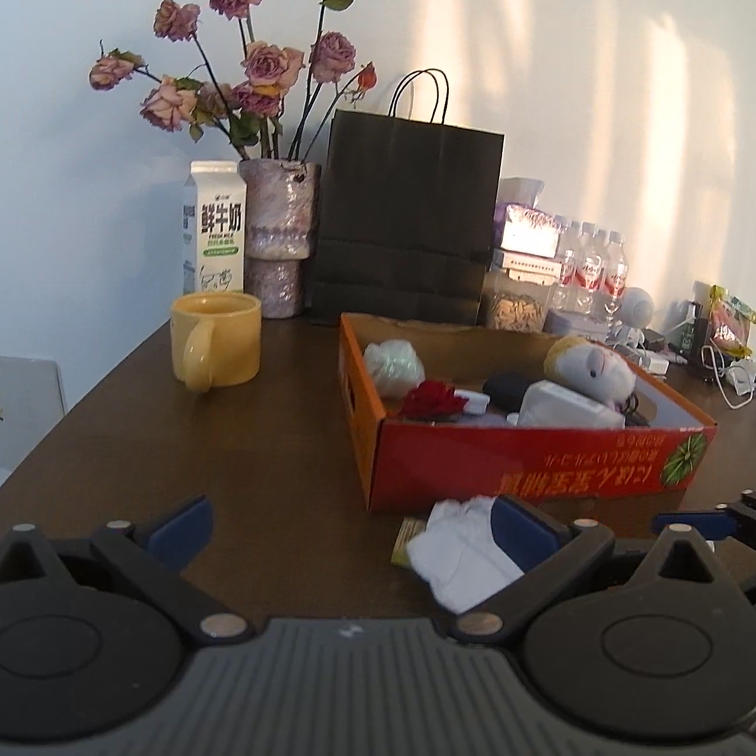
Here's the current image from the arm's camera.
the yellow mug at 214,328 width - 9.1 centimeters
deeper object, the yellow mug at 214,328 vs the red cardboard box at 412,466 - the yellow mug
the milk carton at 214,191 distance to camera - 51.8 centimeters
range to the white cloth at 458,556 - 23.2 centimeters
